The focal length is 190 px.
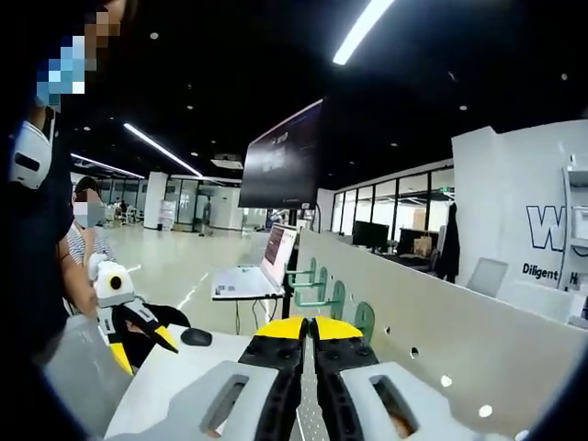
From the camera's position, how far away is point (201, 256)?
159.43 inches

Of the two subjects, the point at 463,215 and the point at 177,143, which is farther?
the point at 177,143

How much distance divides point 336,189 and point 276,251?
450.2 cm

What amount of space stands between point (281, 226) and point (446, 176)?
3572mm

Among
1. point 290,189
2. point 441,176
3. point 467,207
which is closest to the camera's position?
point 290,189

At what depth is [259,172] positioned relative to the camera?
801mm

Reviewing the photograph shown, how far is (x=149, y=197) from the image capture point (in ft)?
16.137

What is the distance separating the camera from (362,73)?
5.037ft

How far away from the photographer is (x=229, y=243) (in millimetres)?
4871

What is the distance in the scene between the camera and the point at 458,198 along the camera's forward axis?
6.534ft

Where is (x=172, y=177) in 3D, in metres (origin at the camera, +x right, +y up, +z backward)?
(-4.246, 1.555, -4.982)

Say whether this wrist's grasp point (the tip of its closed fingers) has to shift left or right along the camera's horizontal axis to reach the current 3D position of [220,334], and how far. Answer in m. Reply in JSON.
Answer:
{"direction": "left", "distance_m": 0.282}

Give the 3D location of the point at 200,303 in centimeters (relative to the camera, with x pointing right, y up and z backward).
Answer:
(-137.4, -100.8, -213.4)

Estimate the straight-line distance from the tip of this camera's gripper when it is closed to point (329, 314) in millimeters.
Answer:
72

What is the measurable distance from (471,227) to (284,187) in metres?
2.434

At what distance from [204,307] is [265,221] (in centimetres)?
326.7

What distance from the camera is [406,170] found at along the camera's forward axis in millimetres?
3917

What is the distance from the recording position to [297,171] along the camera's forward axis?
0.568m

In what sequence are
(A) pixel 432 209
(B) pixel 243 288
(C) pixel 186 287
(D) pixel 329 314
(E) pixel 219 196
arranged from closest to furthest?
(D) pixel 329 314
(B) pixel 243 288
(C) pixel 186 287
(A) pixel 432 209
(E) pixel 219 196

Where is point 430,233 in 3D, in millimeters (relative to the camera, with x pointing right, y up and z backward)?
(2125, -123, -2832)

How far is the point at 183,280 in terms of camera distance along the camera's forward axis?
2676 millimetres

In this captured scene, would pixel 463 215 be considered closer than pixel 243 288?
No

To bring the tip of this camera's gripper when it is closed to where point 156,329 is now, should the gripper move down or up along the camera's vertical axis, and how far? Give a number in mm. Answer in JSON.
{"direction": "down", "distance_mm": 95}

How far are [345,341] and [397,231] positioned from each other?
4552 mm

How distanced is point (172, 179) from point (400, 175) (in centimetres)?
652.0

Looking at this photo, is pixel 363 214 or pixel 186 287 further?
pixel 363 214

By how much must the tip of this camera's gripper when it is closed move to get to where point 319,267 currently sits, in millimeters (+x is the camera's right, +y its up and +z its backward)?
(6, 3, -117)
